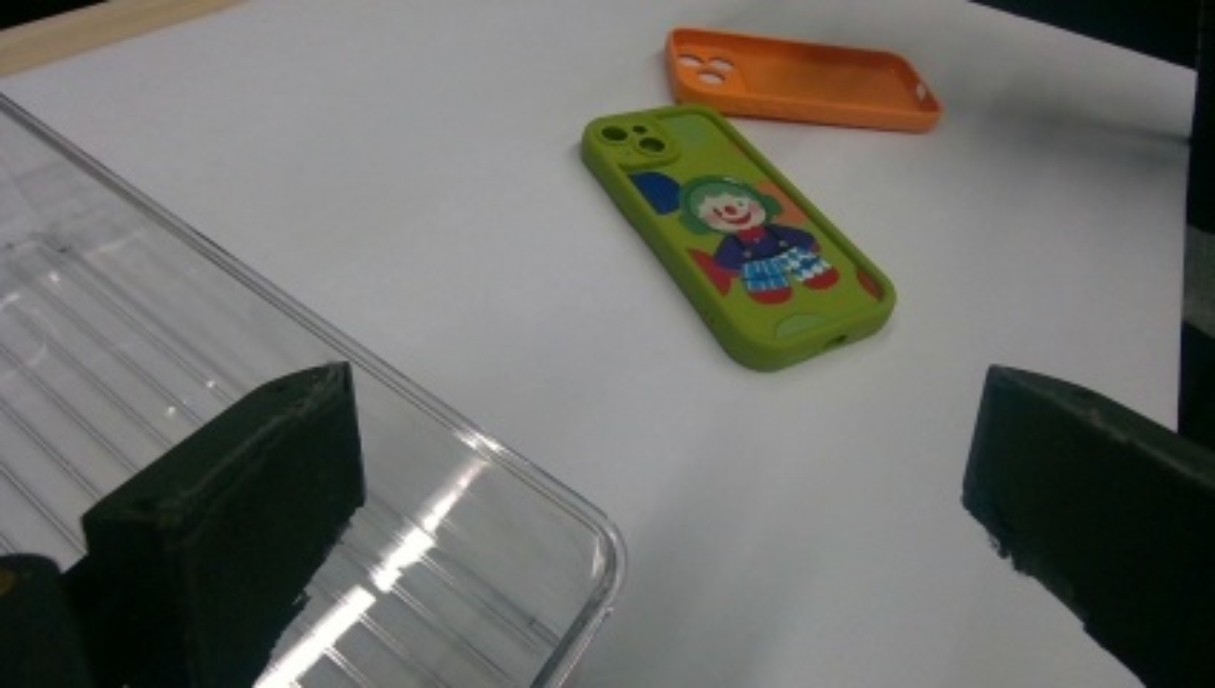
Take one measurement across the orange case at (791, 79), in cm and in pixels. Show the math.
Actual size ~ 15.7 cm
Edges: (668, 65), (933, 97)
Apparent size = sqrt((933 - 668)**2 + (97 - 65)**2) = 267 px
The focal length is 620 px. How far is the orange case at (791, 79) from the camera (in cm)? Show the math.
Depth = focal length * actual size / apparent size = 620 * 15.7 / 267 = 36.5 cm
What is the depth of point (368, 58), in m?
0.331
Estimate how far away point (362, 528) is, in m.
0.173
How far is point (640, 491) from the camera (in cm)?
19.0
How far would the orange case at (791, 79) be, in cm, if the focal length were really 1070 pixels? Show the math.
Depth = focal length * actual size / apparent size = 1070 * 15.7 / 267 = 62.9 cm
